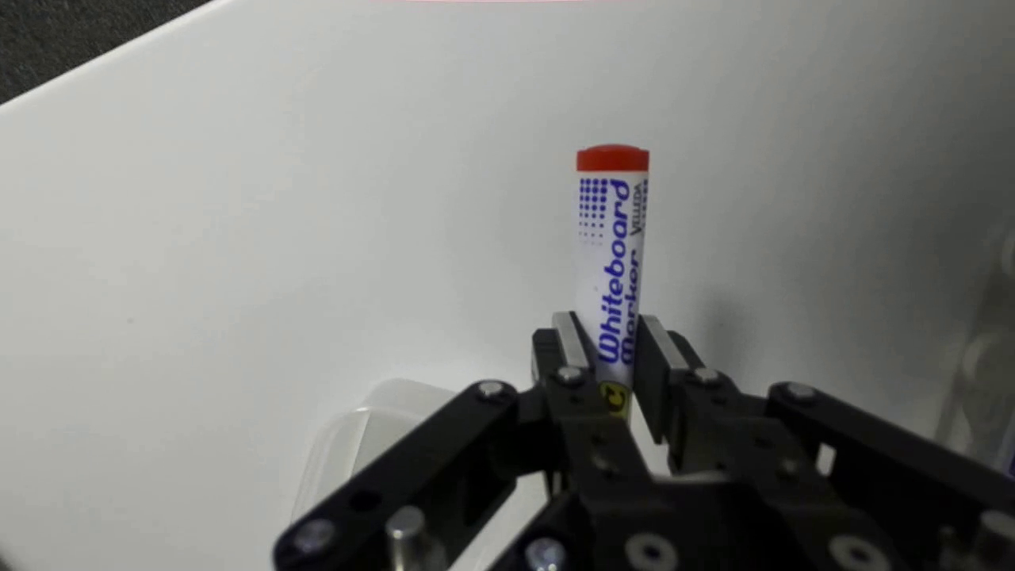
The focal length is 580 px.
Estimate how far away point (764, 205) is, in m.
0.262
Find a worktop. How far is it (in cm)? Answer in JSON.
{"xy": [318, 239], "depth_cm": 26.9}
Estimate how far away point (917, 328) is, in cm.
28.1
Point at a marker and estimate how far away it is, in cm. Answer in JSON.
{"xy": [611, 254], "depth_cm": 15.7}
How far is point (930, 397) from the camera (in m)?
0.293
